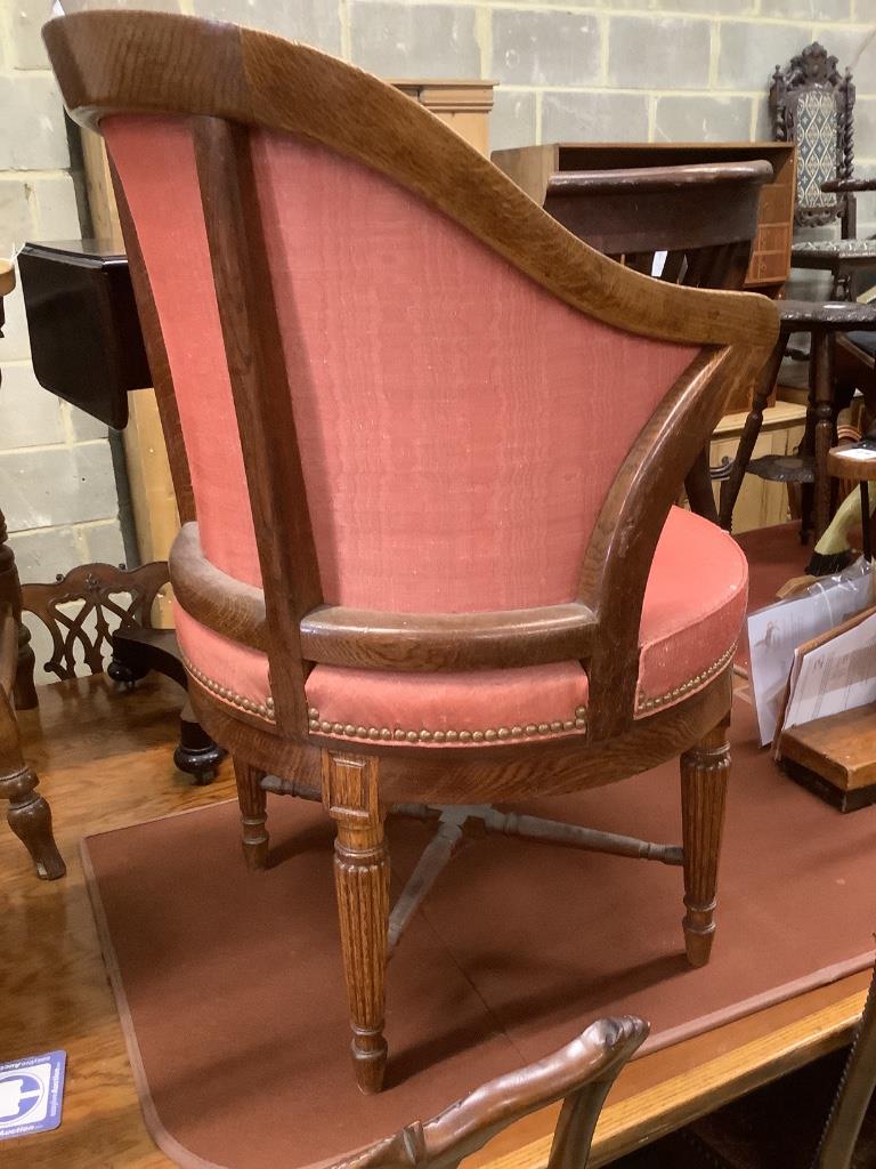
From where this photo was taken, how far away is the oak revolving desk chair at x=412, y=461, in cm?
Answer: approx. 131.3 cm
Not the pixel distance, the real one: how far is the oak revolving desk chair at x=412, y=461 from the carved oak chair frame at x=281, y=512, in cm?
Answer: approx. 12.0 cm
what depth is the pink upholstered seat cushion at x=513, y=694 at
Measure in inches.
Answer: approx. 53.5 in
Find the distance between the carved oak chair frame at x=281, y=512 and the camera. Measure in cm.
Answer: approx. 132.5 cm
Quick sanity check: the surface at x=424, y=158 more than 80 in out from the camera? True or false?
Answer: false
